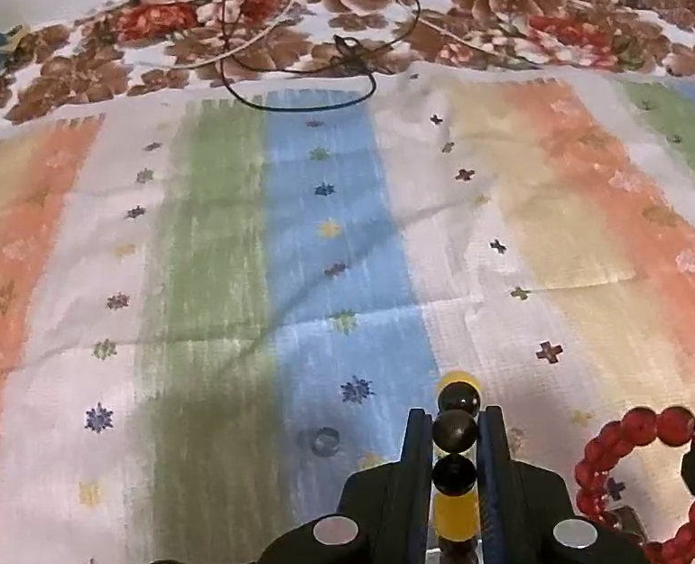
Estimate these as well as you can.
Operator: Is the spot at (0, 520) less than 700 millimetres from the camera? Yes or no?
Robot: yes
Operator: Given 300 millimetres, is the spot at (429, 318) nearer the camera than that? Yes or no?
Robot: no
Operator: The spot at (622, 229) — depth? In millimeters, please.
Robot: roughly 476 millimetres
